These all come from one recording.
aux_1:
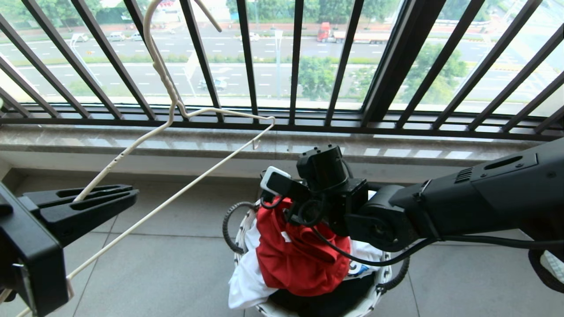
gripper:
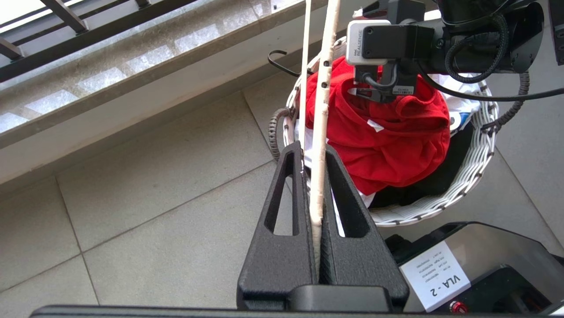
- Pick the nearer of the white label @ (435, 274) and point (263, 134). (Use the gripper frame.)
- The white label @ (435, 274)
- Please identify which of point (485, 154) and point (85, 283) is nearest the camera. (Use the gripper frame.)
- Point (485, 154)
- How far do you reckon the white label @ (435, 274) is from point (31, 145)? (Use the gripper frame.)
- 0.929m
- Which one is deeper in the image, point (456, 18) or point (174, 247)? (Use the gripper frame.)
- Point (174, 247)
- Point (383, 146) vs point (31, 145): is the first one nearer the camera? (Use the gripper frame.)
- Yes
